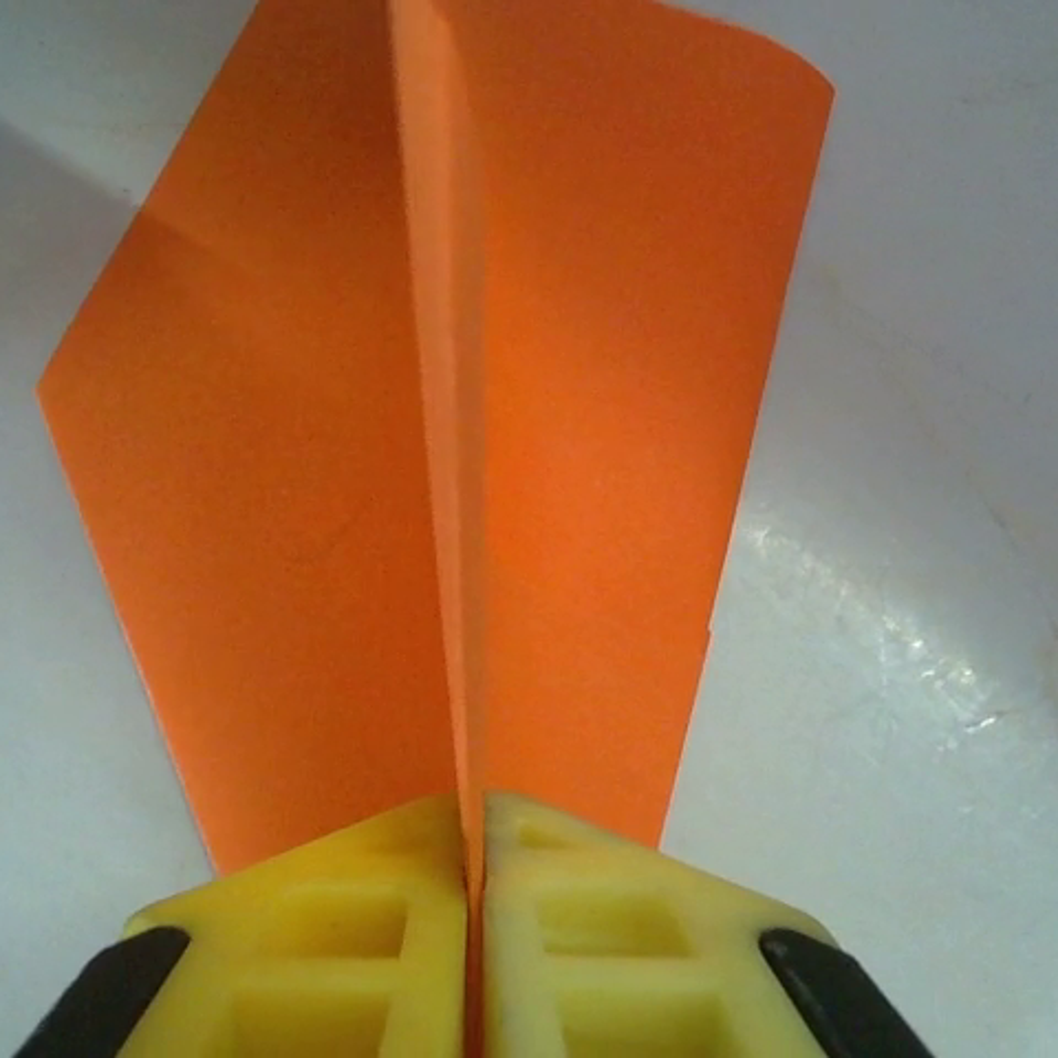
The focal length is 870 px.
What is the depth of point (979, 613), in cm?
12.2
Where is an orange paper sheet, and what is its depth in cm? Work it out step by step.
Position in the image: (402, 386)
Edge pixels: (60, 348), (735, 502)
Apparent size = sqrt((735 - 60)^2 + (502 - 348)^2) = 692 px
Physical size ≈ 10.0 cm
Depth = focal length * physical size / apparent size = 870 * 10.0 / 692 = 12.6 cm
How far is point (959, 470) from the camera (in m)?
0.129
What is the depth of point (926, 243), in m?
0.142
